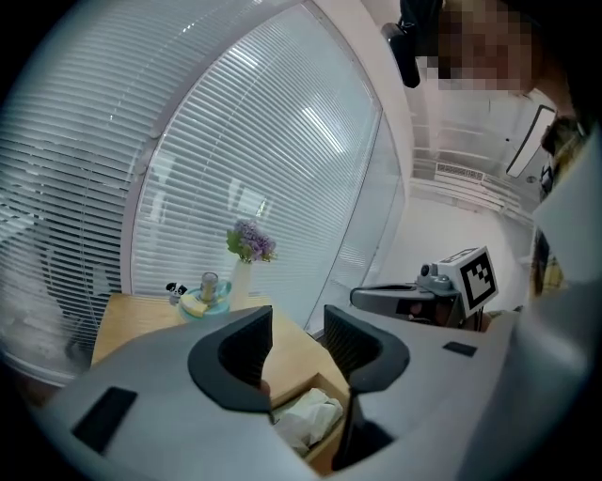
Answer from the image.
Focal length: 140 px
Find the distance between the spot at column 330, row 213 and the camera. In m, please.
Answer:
0.812 m or so.
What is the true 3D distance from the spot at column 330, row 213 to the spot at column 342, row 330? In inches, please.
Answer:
Just about 30.5 in.
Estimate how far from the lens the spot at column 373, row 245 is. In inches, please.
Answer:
It's roughly 62.2 in from the lens.
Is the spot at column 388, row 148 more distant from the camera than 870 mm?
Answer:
Yep.
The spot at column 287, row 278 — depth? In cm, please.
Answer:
72.2 cm or so.
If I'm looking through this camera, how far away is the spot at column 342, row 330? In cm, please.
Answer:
Estimated at 8.1 cm.
